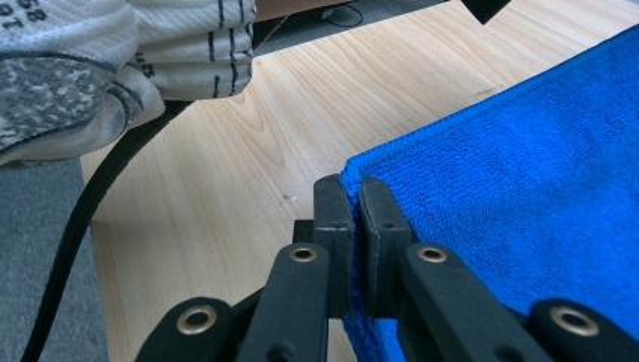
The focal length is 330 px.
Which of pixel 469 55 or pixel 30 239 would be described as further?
pixel 30 239

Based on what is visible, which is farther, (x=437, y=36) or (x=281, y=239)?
(x=437, y=36)

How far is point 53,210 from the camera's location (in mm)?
912

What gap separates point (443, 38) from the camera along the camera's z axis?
1.114 ft

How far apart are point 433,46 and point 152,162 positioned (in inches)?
11.11

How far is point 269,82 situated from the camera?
29.4 centimetres

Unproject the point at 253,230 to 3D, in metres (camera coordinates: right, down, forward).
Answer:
(-0.040, 0.030, 0.202)

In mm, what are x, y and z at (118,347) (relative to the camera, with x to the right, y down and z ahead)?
(-100, 83, 162)

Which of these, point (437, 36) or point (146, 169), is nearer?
point (146, 169)

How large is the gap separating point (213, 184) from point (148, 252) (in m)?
0.06

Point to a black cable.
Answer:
(83, 219)

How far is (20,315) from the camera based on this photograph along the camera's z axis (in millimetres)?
745

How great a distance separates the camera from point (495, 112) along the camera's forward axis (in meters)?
0.15

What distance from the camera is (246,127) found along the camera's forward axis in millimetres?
259

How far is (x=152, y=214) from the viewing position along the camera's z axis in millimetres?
209

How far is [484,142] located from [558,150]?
47mm

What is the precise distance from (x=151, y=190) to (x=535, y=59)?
1.181 feet

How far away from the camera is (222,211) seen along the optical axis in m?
0.21
